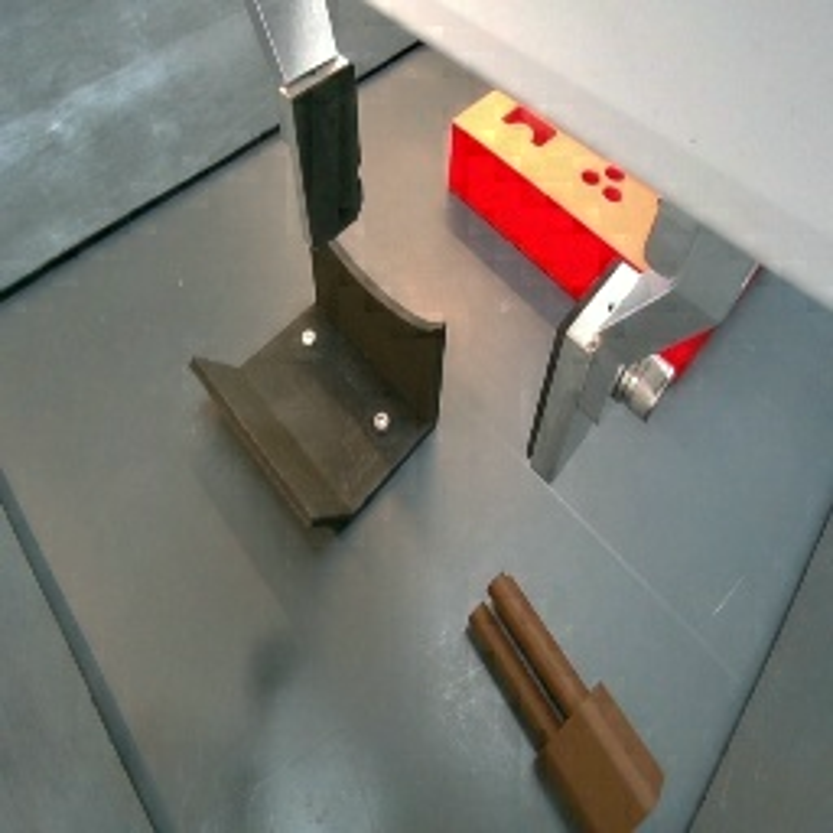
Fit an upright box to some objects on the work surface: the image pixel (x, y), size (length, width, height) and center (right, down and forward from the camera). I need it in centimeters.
black curved bracket: [343, 395]; [11.7, 10.5, 5.9]; [-6.3, -1.6, 31.9] cm

